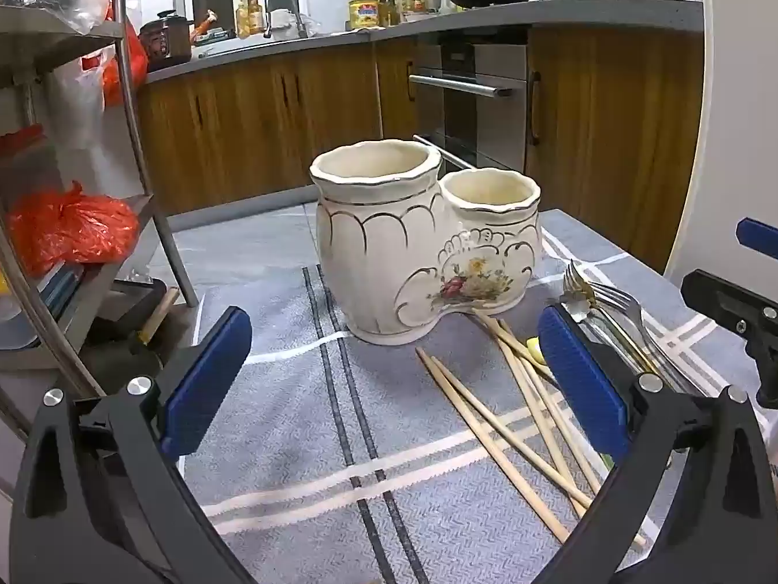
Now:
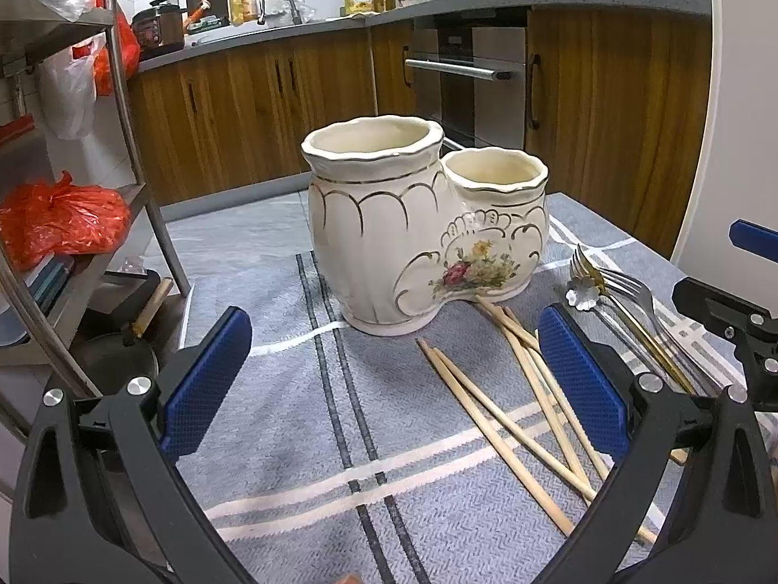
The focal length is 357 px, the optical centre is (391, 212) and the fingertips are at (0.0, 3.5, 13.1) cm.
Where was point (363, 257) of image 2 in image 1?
[366, 272]
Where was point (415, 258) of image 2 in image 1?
[414, 273]
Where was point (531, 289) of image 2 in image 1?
[525, 302]
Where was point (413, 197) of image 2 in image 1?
[413, 218]
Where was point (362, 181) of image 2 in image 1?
[366, 203]
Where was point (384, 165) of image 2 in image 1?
[386, 189]
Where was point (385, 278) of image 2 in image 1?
[387, 291]
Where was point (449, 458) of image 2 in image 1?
[443, 457]
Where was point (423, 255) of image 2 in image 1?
[422, 271]
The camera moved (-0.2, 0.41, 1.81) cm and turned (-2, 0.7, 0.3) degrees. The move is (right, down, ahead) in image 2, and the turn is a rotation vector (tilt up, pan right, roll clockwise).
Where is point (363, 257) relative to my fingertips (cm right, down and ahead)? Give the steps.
Match in image 1: (366, 272)
Lens distortion: small
Without the rotation = (366, 272) rotated by (2, -0.7, -0.3) degrees = (362, 259)
Parallax in y = 259 - 257 = 2 px, too small to triangulate
Depth by eye ~ 19.7 cm
Right of the camera = (x - centre x) * depth / focal length = (363 - 391) * 19.7 / 357 = -1.5 cm
Down from the camera = (y - centre y) * depth / focal length = (257 - 212) * 19.7 / 357 = 2.5 cm
From the fingertips = (right, down, depth) - fingertips = (-1.5, 2.5, 19.7) - (0.0, 3.5, 13.1) = (-1.5, -1.0, 6.6) cm
Between the fingers? no
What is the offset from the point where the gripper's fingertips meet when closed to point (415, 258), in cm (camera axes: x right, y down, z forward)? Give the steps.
Match in image 1: (414, 273)
Lens distortion: small
Without the rotation = (414, 273) rotated by (2, -0.7, -0.3) degrees = (410, 260)
Parallax in x = 410 - 415 = -5 px, too small to triangulate
Depth by eye ~ 20.0 cm
Right of the camera = (x - centre x) * depth / focal length = (415 - 391) * 20.0 / 357 = 1.3 cm
Down from the camera = (y - centre y) * depth / focal length = (258 - 212) * 20.0 / 357 = 2.6 cm
From the fingertips = (right, down, depth) - fingertips = (1.3, 2.6, 20.0) - (0.0, 3.5, 13.1) = (1.3, -0.9, 6.9) cm
Between the fingers? no
